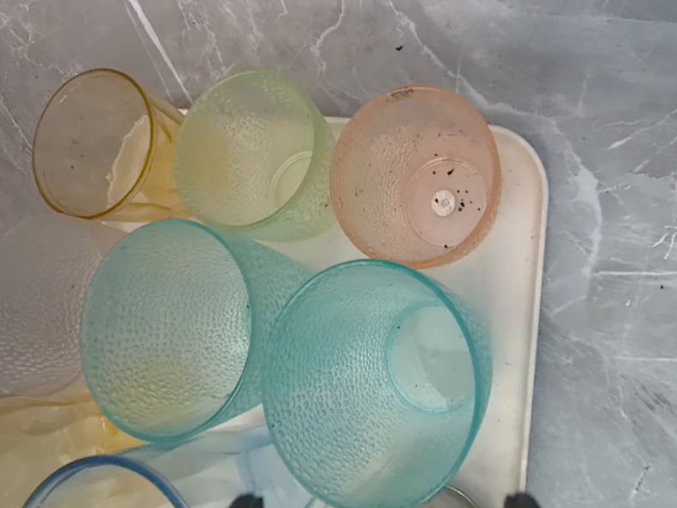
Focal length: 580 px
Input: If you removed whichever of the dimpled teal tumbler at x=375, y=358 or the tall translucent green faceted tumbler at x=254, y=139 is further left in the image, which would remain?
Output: the dimpled teal tumbler
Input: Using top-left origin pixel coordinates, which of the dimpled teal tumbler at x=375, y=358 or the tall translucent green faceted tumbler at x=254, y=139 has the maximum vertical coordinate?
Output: the dimpled teal tumbler
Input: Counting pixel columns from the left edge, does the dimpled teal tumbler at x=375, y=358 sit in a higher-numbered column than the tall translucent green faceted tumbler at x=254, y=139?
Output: yes
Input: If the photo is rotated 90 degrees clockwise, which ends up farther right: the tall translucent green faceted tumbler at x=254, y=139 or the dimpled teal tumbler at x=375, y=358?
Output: the tall translucent green faceted tumbler
